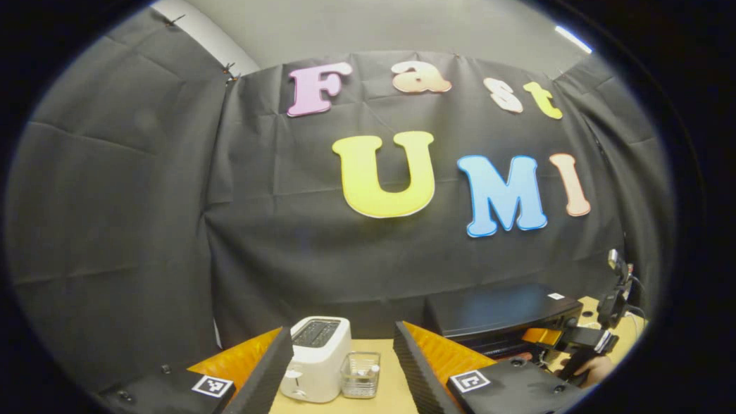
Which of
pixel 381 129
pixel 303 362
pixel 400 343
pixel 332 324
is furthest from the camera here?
pixel 381 129

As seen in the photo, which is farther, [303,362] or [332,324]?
[332,324]

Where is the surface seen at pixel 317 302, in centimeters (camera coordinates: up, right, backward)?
(-35.6, -16.0, -66.5)

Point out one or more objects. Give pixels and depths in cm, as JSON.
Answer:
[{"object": "toaster", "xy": [315, 358], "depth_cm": 31.3}]

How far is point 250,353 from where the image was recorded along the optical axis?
8.5cm

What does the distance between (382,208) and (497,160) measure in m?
0.508

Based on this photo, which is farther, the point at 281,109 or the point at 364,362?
the point at 281,109

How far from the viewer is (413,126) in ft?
2.642

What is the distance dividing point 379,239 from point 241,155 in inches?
25.28

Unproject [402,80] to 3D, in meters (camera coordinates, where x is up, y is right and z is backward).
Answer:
(0.652, 0.179, -0.870)

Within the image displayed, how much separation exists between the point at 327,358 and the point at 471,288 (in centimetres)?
52.2

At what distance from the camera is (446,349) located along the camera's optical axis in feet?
0.315

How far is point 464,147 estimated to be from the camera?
0.771m

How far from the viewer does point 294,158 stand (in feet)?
2.587

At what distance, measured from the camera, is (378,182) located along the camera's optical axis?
2.486ft

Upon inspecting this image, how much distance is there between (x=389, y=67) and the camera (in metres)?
0.907

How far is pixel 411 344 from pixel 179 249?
2.369 feet

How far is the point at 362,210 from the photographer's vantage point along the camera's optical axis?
28.52 inches
